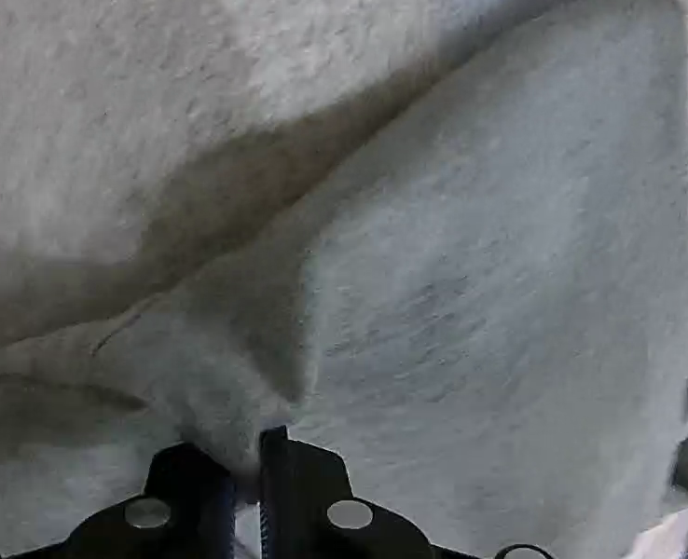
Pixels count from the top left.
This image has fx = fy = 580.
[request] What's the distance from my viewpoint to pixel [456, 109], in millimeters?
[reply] about 122 mm
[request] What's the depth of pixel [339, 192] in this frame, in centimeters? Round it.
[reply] about 11 cm
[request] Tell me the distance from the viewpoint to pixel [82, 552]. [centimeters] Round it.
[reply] about 7 cm
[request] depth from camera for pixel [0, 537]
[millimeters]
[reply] about 94 mm
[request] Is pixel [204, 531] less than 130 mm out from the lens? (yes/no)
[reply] yes
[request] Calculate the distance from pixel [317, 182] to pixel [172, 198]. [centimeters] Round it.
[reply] about 3 cm
